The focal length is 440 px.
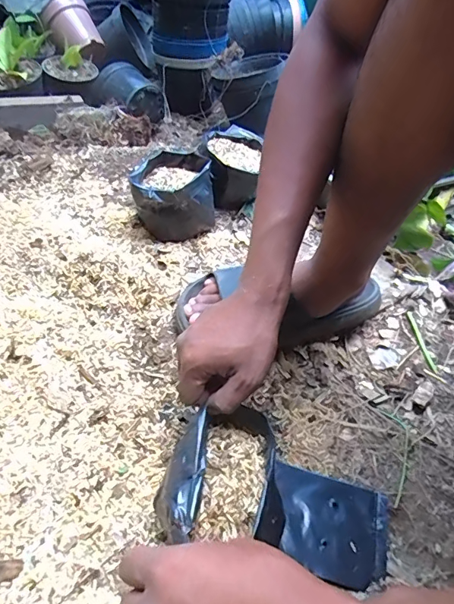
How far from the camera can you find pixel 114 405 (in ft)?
1.469

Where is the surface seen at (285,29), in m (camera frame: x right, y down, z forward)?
(0.157, -0.740, 1.169)

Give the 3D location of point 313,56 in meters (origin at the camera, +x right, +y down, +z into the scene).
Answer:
(0.074, -0.209, 0.367)

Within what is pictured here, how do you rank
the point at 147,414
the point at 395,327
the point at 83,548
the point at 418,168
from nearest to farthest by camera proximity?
the point at 418,168
the point at 83,548
the point at 147,414
the point at 395,327

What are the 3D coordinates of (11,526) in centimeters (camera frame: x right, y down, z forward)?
(-17.2, 17.9, 35.3)

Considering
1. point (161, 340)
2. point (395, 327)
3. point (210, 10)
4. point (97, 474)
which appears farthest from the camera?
point (210, 10)

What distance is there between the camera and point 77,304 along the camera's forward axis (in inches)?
20.51

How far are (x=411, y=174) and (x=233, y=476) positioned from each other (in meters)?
0.278

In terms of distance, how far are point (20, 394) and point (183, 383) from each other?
0.549 ft

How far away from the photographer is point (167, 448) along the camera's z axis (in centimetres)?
44.5

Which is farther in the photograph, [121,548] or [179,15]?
[179,15]

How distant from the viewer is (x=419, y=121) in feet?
0.994

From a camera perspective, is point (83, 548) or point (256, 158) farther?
point (256, 158)

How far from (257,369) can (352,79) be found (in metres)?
0.255

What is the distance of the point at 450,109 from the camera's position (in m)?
0.290

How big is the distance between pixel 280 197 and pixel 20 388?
307 millimetres

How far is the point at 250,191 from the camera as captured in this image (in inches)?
28.21

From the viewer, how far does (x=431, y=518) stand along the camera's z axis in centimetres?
46.6

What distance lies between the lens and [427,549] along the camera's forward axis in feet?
1.452

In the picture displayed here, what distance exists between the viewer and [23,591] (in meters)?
0.334

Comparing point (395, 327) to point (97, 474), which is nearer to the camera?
point (97, 474)

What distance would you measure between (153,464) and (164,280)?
23.3 cm

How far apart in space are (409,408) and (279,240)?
0.310m
